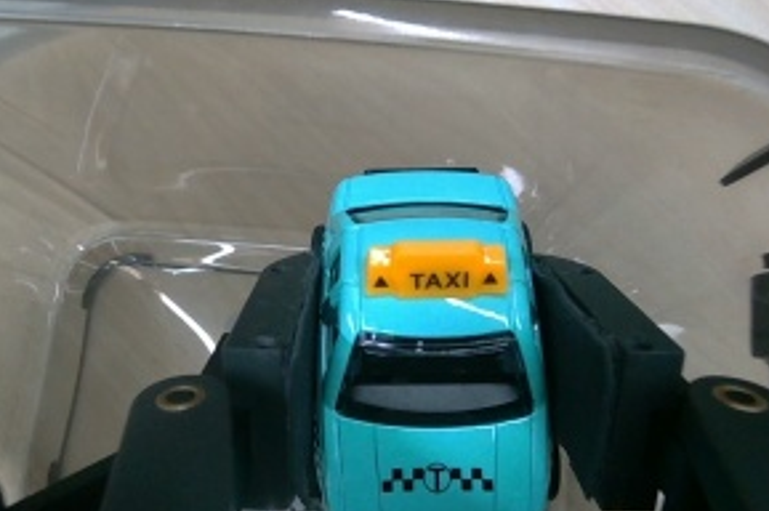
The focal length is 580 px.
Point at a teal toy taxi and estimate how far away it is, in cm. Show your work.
Pixel: (435, 451)
Edge pixels: (319, 362), (540, 359)
Size in pixels = sqrt((540 - 319)**2 + (362 - 359)**2) = 221 px
Actual size ~ 3.2 cm
Depth = focal length * actual size / size in pixels = 580 * 3.2 / 221 = 8.4 cm
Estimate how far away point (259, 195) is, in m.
0.232
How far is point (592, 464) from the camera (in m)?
0.076
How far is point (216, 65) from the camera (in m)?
0.244
